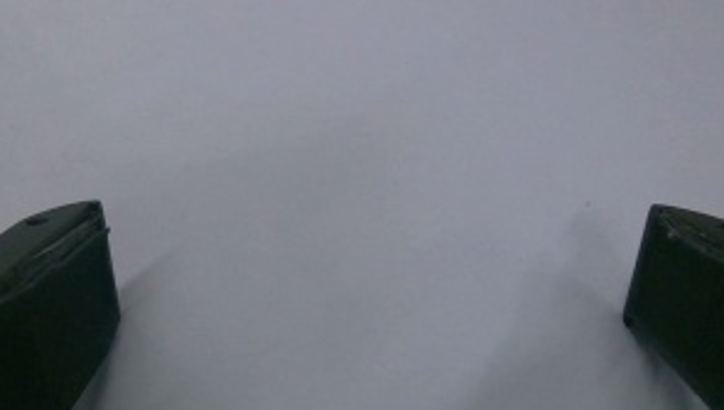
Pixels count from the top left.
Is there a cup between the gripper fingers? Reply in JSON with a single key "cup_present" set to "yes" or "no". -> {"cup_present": "no"}
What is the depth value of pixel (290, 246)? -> 4.2 in
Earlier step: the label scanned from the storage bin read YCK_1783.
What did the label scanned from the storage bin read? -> The label scanned from the storage bin read YCK_1783.
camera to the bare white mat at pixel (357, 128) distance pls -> 4.9 in
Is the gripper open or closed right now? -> The gripper is open, with its two fingers far apart.
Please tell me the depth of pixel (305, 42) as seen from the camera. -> 5.6 in
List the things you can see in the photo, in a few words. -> two dark gripper fingers, plain pale surface
